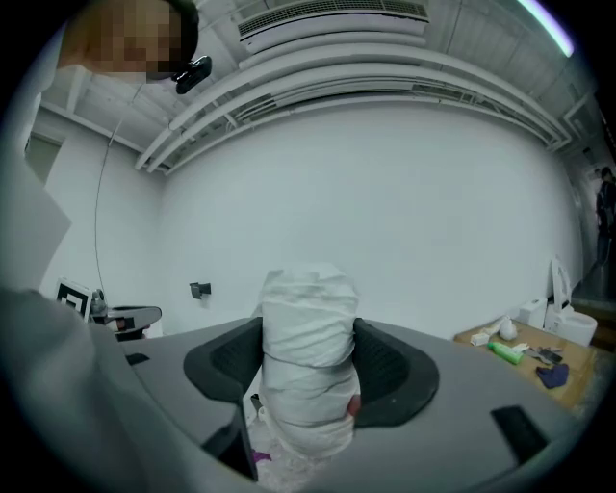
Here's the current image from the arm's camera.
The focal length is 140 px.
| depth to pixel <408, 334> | 0.067 m |
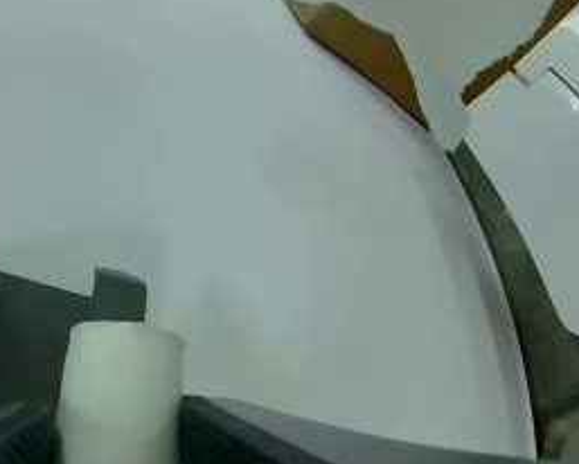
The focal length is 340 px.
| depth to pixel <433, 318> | 0.521 m |
